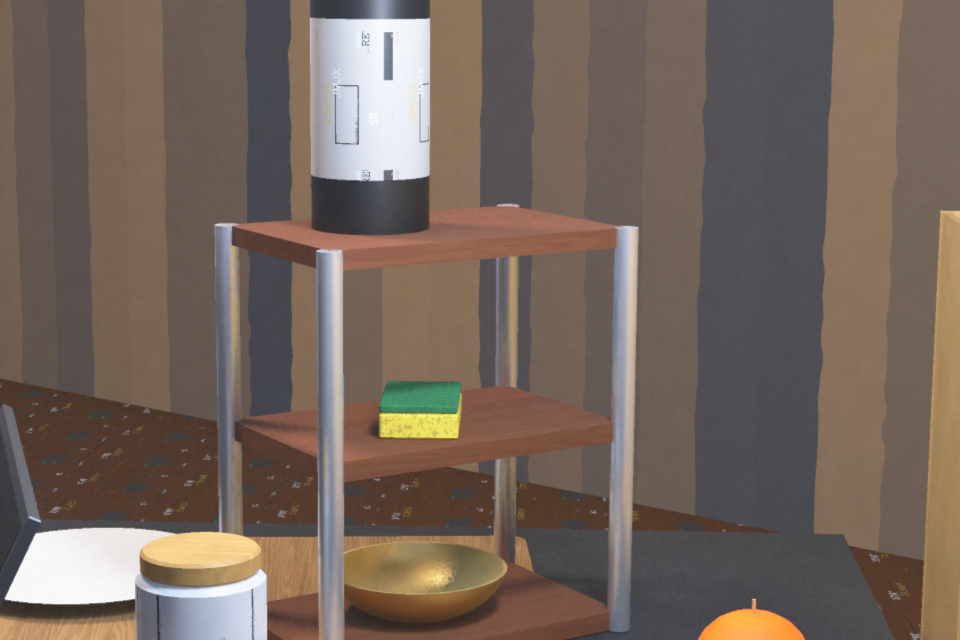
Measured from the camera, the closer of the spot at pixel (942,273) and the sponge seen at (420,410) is the sponge seen at (420,410).
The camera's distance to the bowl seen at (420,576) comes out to 1.62 meters.
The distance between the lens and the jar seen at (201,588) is 1.28 meters.
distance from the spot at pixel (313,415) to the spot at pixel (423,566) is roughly 0.16 meters
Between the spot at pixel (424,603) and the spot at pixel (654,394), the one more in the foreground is the spot at pixel (424,603).
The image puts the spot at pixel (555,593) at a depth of 1.62 meters.
